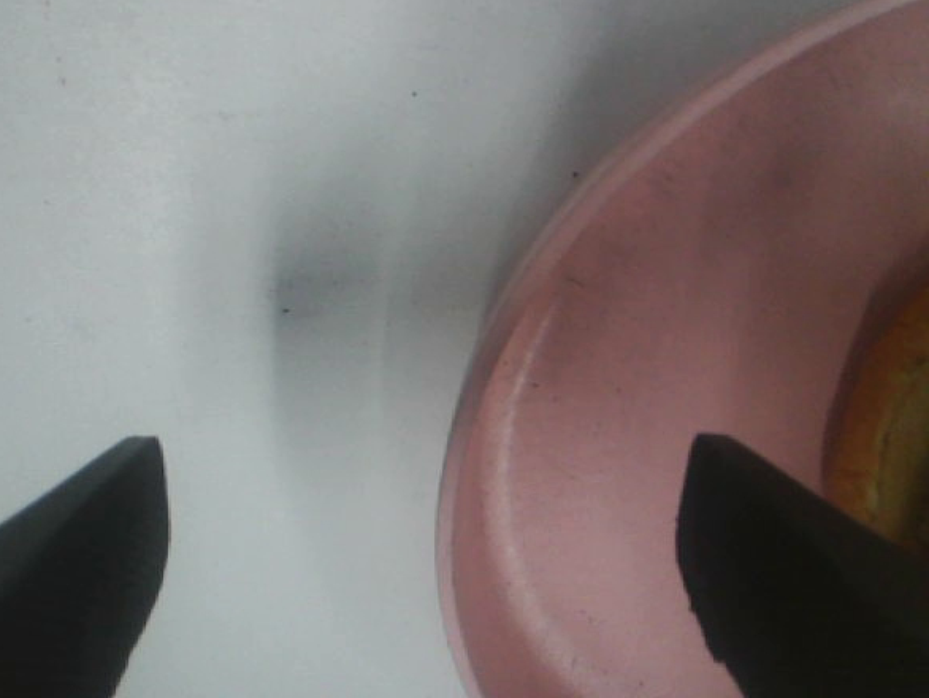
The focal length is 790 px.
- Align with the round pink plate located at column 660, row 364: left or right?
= right
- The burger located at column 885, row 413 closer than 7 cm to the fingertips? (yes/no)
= no
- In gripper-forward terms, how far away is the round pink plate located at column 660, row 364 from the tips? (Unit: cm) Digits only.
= 4.8
